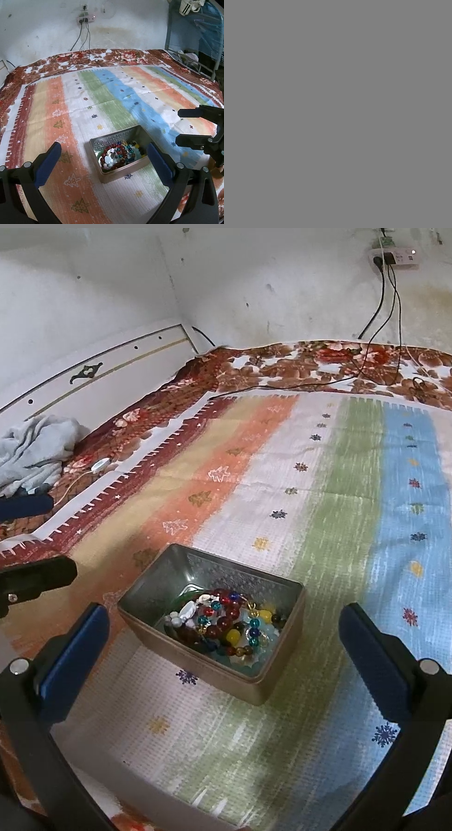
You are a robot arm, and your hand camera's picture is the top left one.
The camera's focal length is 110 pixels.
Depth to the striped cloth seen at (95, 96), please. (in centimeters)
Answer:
48.2 centimeters
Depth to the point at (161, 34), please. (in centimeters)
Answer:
112.7 centimeters
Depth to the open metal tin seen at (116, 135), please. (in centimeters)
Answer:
26.7 centimeters
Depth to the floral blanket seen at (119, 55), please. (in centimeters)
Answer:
99.1 centimeters
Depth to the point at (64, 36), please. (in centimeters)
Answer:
79.7 centimeters
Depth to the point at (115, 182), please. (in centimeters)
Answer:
21.4 centimeters
